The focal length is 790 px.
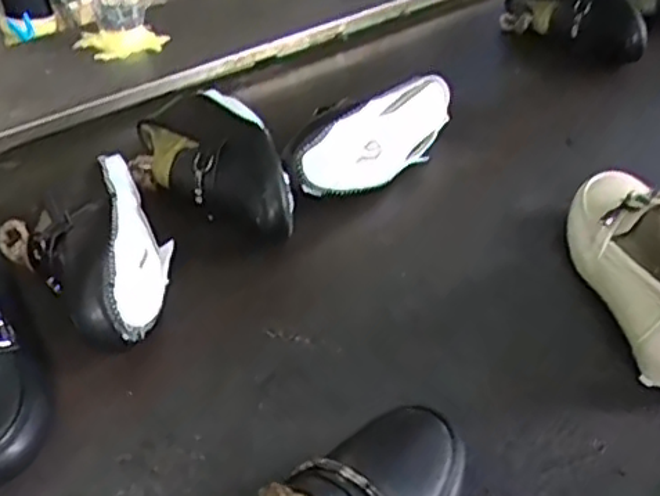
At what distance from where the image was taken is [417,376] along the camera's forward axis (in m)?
0.578

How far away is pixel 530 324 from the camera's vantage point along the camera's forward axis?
610 millimetres

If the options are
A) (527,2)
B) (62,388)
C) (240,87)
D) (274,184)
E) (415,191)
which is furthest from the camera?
(527,2)

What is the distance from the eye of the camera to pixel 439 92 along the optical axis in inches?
33.14

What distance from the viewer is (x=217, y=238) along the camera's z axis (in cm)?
69.9

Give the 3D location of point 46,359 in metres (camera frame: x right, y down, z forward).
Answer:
(-0.198, 0.078, 0.552)

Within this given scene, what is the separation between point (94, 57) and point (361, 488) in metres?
0.709

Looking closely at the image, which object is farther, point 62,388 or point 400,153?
point 400,153

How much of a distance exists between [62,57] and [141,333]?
20.86 inches

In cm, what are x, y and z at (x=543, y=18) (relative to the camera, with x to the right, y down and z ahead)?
(29.0, -31.2, 108.4)

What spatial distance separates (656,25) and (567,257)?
0.418 meters

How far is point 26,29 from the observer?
3.714 feet

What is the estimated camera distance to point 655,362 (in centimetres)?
55.3

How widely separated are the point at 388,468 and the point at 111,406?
19.3cm

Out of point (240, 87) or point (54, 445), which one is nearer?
point (54, 445)

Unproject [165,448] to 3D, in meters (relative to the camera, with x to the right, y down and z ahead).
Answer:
(-0.106, 0.128, 0.509)

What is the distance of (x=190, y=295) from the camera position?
2.026ft

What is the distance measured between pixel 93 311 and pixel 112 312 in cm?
1.2

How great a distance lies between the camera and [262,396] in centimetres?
54.7

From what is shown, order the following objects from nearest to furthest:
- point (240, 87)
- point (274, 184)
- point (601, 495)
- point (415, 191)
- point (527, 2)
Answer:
point (601, 495) < point (274, 184) < point (415, 191) < point (240, 87) < point (527, 2)

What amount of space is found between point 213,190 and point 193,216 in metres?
0.035

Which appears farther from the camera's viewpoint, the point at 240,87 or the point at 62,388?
the point at 240,87

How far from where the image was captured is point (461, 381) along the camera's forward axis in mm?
579
